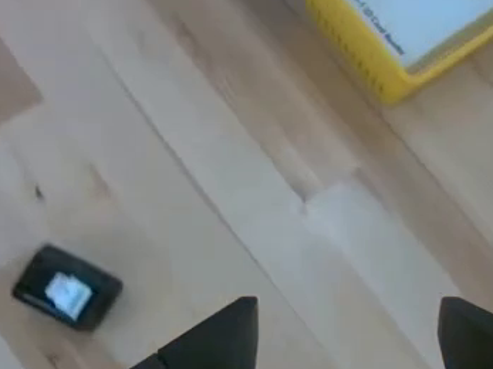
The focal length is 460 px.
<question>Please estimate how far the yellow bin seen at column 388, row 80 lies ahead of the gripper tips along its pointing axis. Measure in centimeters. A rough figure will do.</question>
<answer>approx. 18 cm</answer>
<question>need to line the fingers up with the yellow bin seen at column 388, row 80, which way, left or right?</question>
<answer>right</answer>
